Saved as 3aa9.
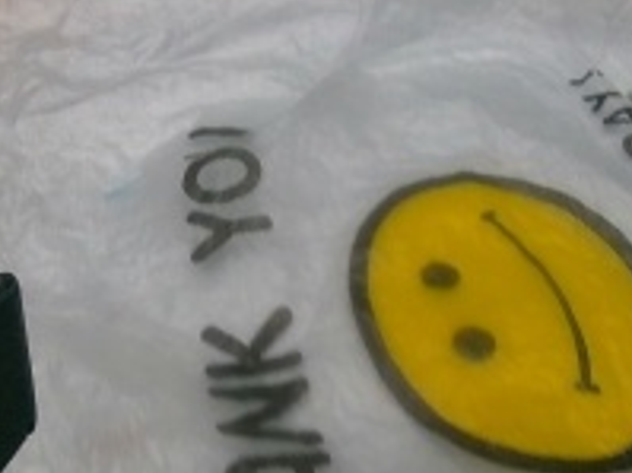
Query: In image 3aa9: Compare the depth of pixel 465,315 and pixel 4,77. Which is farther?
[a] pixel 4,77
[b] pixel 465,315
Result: [a]
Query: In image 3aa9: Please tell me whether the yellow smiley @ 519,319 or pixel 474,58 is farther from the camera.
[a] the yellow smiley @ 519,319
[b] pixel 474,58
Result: [b]
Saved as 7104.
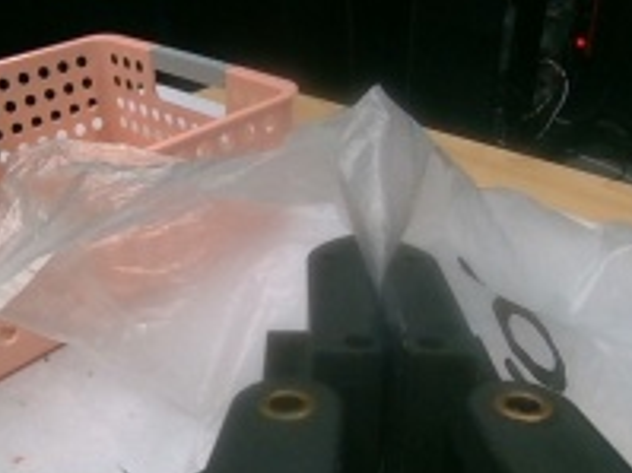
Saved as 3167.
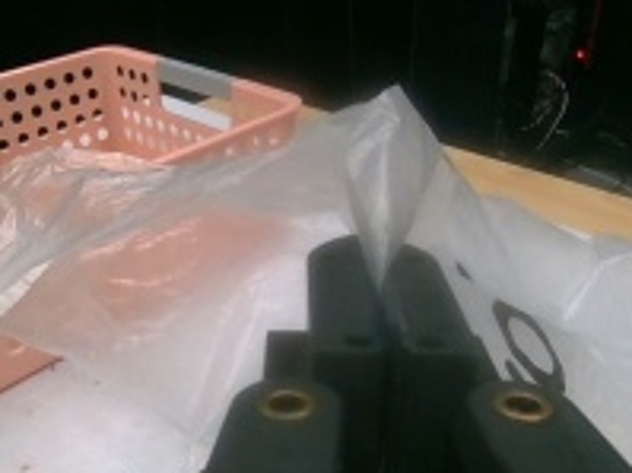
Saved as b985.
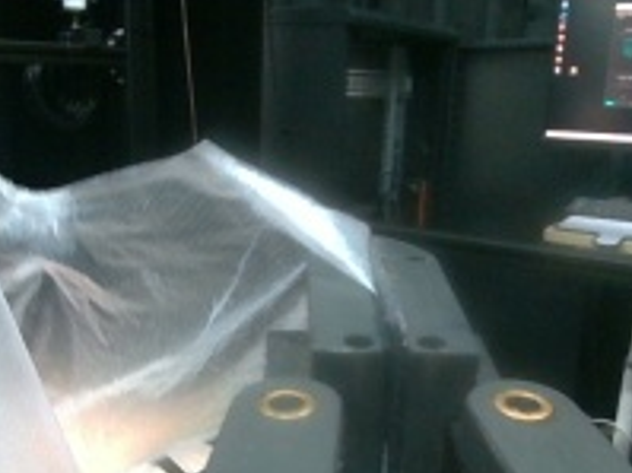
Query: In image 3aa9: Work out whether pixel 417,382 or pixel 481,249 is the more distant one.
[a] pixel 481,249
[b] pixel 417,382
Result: [a]
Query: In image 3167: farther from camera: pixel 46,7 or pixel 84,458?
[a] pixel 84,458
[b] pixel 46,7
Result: [b]
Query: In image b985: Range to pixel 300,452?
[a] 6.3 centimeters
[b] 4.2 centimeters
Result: [a]
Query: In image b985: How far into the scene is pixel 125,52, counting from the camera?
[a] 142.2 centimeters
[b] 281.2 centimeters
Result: [a]
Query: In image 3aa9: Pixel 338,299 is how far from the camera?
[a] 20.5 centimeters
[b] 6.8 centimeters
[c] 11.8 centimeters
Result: [a]
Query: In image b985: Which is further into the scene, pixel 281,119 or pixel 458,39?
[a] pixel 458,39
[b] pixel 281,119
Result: [a]
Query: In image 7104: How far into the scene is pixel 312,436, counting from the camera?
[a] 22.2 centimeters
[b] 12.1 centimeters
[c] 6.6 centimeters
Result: [c]
